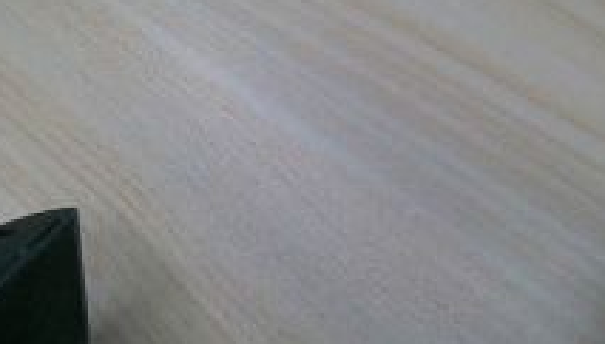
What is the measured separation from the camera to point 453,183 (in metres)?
0.11

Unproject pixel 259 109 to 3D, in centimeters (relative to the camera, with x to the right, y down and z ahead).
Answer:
(-0.8, -1.2, 11.9)

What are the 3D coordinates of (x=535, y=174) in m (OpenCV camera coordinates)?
(0.042, 0.001, 0.111)

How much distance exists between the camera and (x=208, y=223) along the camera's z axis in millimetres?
108

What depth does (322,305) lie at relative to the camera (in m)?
0.10

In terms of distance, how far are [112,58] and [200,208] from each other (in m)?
0.04

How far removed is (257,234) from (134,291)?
0.073 ft

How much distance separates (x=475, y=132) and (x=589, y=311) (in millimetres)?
37

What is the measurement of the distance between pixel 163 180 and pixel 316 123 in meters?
0.03

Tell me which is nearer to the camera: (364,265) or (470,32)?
(364,265)

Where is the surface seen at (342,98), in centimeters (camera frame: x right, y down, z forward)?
(0.8, -1.4, 12.0)

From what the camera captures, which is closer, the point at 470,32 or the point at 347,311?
the point at 347,311

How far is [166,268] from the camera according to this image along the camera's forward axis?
10.4 cm

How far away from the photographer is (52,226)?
7.4cm

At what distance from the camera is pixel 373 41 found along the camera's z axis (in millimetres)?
126

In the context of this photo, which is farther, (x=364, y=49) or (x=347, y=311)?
(x=364, y=49)

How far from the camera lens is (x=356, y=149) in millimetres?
114

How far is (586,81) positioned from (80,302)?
3.96 inches

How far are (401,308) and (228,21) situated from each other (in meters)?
0.07

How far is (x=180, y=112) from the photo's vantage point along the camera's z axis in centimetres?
11.9

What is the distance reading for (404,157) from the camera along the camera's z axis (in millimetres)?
113
